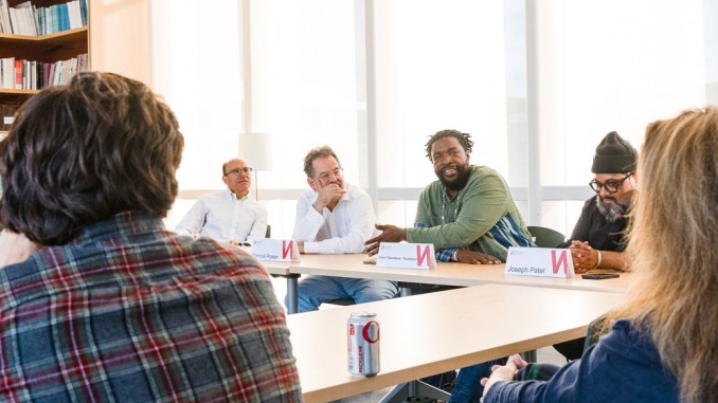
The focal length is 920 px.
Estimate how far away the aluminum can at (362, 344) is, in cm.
189.2
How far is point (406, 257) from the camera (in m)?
4.023
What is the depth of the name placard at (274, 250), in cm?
463.3
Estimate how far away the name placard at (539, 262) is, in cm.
360.9
